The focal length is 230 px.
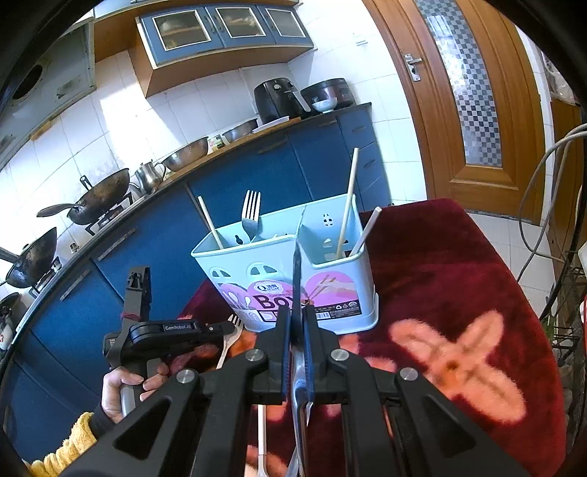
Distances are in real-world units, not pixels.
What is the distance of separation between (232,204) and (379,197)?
1.09 m

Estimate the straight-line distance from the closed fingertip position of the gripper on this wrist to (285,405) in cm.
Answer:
13.1

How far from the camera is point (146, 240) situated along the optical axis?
57.7 centimetres

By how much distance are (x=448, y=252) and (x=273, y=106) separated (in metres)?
1.13

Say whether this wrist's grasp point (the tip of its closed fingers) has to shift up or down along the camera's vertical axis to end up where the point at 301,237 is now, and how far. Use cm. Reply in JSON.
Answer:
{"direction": "up", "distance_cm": 5.5}

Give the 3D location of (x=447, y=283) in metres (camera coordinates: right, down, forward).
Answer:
(0.198, 0.038, 0.242)

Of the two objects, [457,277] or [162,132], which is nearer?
[457,277]

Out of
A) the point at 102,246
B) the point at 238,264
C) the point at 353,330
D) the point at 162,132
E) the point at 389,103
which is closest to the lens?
the point at 238,264

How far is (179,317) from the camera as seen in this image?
1.310ft

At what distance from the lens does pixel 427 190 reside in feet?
4.31

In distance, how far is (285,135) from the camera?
84.9 centimetres

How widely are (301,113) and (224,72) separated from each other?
2.044 ft

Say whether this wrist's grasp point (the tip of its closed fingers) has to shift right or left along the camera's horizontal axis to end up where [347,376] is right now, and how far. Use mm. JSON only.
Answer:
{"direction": "right", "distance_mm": 17}

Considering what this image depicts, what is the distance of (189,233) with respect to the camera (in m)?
0.67

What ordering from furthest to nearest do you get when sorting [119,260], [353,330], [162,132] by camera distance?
[162,132], [119,260], [353,330]

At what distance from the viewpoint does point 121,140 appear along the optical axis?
30.57 inches

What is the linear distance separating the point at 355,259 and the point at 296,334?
10.8 centimetres

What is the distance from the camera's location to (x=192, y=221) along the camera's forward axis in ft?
2.20

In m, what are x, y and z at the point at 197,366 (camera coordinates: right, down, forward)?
(-0.139, 0.159, 0.273)

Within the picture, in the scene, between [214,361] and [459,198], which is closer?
[214,361]

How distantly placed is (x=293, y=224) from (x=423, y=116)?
4.420ft

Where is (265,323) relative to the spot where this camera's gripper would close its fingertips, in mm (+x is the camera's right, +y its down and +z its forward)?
(-38, 52, 152)

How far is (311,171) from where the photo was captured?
38.72 inches

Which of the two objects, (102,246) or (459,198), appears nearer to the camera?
(102,246)

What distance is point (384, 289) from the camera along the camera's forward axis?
0.930 feet

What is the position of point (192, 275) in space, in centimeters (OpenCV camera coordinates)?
(-34.4, 7.1, 70.2)

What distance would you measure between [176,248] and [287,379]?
0.69 meters
